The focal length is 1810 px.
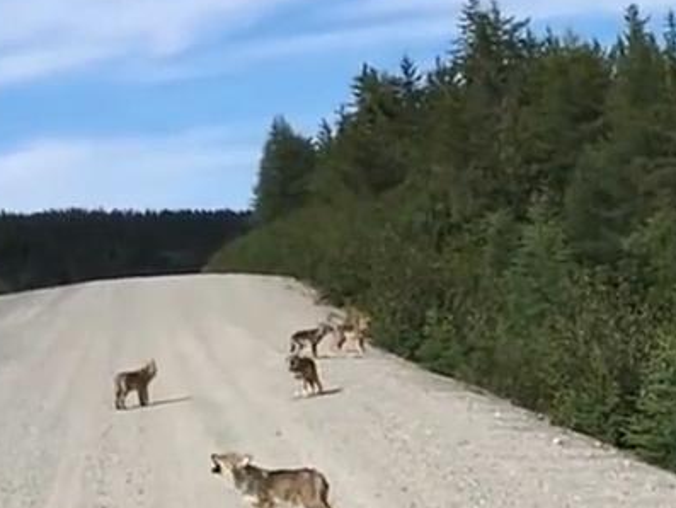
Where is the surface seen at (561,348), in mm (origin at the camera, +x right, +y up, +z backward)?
(2615, -1110, -21327)

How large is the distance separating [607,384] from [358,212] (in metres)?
33.8

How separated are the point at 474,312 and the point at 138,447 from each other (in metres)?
10.5

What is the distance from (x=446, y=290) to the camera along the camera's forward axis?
3169cm

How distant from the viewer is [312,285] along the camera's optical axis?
49.5 m

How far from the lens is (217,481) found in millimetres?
15841

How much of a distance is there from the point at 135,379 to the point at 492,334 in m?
6.00

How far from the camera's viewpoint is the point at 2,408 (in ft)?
75.4

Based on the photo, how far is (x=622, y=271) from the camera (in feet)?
101

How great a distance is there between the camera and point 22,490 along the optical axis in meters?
16.2

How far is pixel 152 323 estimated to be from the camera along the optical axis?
37.1 metres

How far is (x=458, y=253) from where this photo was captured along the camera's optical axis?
36.5 meters

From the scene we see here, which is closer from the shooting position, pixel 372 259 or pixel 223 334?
pixel 223 334

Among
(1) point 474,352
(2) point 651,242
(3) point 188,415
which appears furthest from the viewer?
(2) point 651,242

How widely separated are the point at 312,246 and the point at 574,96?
44.9ft

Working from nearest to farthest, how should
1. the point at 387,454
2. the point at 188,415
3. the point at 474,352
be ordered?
the point at 387,454 → the point at 188,415 → the point at 474,352

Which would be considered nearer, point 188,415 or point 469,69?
point 188,415

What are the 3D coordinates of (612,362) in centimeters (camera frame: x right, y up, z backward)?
(293, -116, -1947)

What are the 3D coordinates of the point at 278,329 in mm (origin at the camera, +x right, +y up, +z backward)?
(-1103, -1401, -33470)

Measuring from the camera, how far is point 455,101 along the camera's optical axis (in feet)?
161

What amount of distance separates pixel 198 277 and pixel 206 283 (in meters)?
7.91

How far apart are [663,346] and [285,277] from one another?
1538 inches

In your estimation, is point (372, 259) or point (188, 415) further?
point (372, 259)
